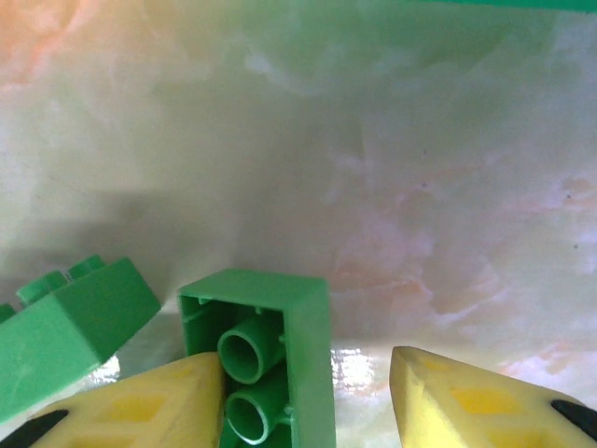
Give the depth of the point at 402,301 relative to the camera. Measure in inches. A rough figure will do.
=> approximately 4 inches
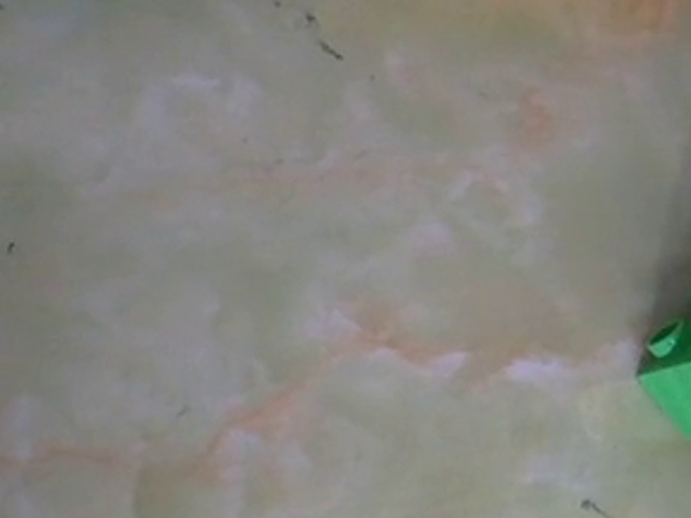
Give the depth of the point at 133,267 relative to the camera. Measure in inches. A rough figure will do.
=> approximately 7 inches
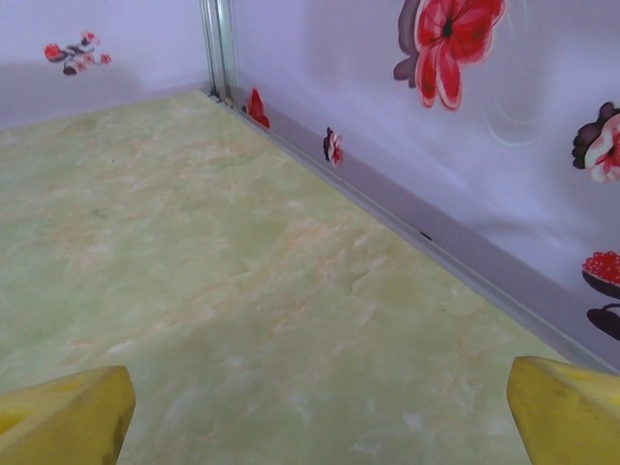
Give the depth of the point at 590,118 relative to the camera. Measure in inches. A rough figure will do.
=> approximately 9 inches
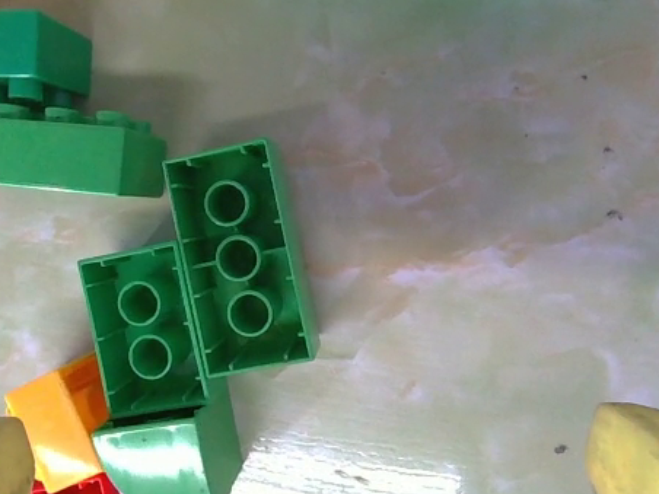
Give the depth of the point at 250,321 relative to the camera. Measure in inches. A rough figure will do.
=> approximately 6 inches
